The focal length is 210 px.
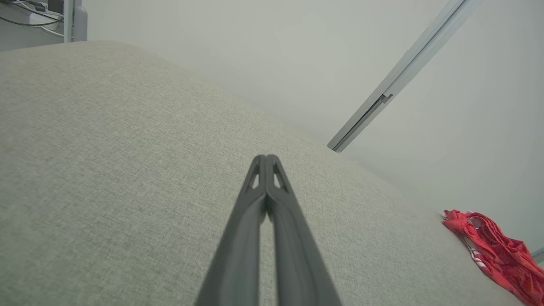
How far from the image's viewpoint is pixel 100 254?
0.462 feet

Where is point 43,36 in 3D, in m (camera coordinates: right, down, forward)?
(-1.047, -0.512, 0.885)

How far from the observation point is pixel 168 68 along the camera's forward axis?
0.399 m

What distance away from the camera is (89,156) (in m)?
0.185

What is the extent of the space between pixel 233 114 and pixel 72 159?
0.744 feet

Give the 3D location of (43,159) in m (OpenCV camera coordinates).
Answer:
(-0.189, 0.010, 0.163)

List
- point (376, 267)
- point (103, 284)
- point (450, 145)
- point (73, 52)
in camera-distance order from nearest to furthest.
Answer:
point (103, 284)
point (376, 267)
point (73, 52)
point (450, 145)

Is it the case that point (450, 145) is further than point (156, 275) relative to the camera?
Yes

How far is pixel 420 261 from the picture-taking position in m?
0.298

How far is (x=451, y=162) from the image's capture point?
742 mm

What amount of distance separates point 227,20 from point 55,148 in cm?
60.3

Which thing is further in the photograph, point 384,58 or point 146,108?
point 384,58

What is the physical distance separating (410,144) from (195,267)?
807 mm

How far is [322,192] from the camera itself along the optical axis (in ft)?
1.012

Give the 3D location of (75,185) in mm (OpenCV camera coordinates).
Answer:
(-158, 31, 162)

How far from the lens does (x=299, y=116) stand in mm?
752

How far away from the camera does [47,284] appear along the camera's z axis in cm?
11.8

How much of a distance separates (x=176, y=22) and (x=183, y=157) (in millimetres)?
628

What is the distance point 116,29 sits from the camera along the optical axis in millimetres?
702

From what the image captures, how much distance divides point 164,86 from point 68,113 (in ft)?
0.475

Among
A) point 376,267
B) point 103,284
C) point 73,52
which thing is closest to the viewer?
point 103,284

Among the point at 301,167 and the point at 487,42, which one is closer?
the point at 301,167

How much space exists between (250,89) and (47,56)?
52.8 centimetres
